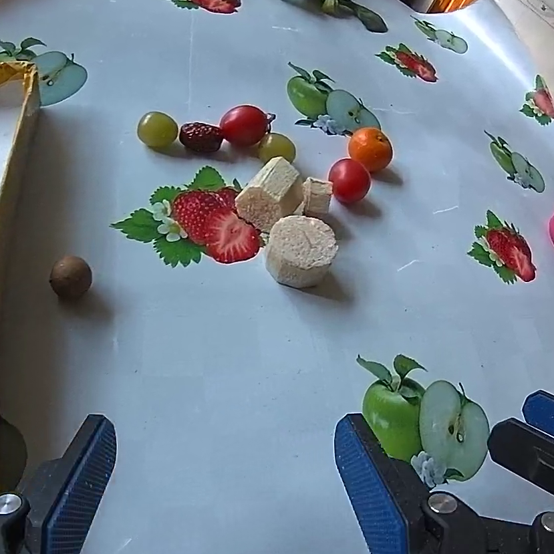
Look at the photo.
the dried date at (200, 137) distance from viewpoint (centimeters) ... 24.8
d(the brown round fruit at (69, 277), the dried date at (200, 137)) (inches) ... 5.1
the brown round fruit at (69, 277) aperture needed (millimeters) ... 21
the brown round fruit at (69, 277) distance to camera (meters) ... 0.181
